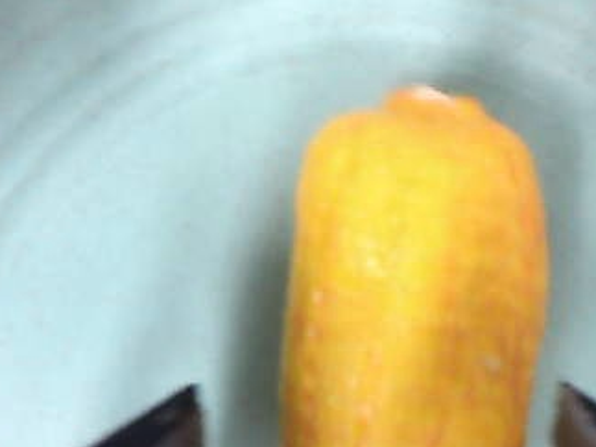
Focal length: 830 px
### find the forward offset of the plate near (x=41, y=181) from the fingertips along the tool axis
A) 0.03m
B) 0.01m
A

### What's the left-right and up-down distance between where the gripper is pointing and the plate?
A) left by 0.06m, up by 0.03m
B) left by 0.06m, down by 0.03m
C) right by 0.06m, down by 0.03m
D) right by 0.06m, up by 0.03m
A

